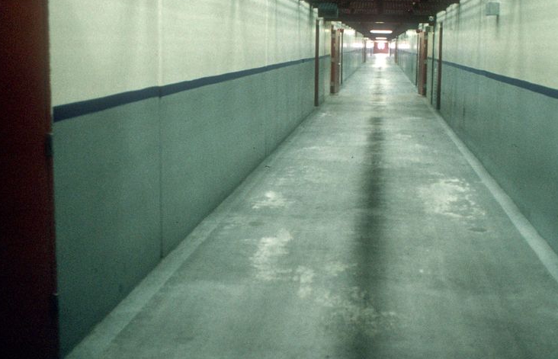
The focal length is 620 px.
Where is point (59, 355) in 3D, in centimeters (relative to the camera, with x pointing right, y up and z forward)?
(-117, -95, 363)

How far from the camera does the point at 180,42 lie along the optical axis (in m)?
5.50

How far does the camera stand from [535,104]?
19.4 feet

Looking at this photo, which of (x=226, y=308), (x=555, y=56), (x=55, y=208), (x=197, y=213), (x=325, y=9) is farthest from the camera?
(x=325, y=9)

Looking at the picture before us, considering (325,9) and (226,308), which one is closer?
(226,308)

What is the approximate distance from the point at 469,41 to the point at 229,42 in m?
5.08

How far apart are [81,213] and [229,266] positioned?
1564 millimetres

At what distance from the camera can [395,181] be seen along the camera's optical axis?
25.8 ft

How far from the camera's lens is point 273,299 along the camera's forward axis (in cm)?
439

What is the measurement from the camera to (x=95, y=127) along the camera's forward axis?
12.8 feet

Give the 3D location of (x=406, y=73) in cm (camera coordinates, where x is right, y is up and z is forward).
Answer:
(689, 573, 3302)

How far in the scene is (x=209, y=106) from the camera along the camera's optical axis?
21.0ft

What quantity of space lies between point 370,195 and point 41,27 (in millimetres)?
4621

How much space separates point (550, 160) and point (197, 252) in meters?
3.21

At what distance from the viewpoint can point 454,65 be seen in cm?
1253

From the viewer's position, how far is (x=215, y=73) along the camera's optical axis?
665 cm

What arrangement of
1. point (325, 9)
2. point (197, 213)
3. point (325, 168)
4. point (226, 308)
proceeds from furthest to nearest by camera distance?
point (325, 9), point (325, 168), point (197, 213), point (226, 308)

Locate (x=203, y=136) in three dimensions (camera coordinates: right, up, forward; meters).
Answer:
(-0.73, 0.43, 6.23)

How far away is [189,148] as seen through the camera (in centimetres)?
582

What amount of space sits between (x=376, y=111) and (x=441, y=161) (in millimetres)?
6658

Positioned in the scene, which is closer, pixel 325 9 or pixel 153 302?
pixel 153 302

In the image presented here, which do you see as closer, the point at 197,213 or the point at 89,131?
the point at 89,131

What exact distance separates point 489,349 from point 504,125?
14.5 ft
